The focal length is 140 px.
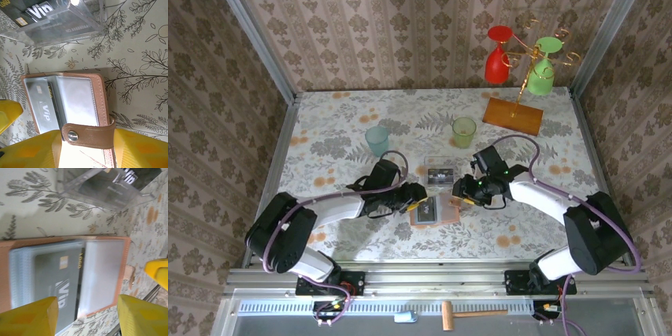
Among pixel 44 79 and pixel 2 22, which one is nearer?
pixel 44 79

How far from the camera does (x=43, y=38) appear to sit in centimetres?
14.7

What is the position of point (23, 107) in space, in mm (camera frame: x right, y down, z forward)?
(-113, 43, 255)

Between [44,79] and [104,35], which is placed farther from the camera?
[44,79]

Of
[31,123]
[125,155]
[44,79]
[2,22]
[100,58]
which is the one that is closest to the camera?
[125,155]

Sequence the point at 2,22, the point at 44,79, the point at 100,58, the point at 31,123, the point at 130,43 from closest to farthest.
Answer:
the point at 130,43 → the point at 100,58 → the point at 44,79 → the point at 2,22 → the point at 31,123

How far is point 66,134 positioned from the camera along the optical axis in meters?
0.126

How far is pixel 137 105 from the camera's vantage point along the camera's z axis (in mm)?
126

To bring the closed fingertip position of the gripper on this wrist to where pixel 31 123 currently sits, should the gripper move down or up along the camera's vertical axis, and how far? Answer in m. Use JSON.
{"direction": "down", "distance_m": 0.038}

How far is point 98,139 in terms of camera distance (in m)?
0.117

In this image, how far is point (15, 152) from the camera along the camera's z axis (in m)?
0.065

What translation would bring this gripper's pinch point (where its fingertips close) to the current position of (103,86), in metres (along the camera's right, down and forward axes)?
(0.014, -0.034, 0.021)

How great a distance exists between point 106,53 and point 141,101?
5.5 cm

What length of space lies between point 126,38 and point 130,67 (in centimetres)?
2.5

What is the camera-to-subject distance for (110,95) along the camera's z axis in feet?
0.459

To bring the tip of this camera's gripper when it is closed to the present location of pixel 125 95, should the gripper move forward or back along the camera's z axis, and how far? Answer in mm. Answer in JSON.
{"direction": "forward", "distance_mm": 37}

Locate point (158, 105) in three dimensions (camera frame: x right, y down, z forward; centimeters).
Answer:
(6.4, 1.8, 11.5)

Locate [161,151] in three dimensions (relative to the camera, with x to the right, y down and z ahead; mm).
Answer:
(36, 31, 61)

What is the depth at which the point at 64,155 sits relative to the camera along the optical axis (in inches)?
8.83

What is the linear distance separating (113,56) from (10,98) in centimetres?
23.7

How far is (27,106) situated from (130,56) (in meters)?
0.202

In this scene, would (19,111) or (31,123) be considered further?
(31,123)

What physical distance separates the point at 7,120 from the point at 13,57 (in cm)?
11.8

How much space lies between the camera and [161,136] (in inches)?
4.81

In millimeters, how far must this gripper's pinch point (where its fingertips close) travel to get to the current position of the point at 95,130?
24

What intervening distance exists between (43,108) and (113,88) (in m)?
0.107

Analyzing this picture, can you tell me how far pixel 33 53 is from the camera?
0.623 feet
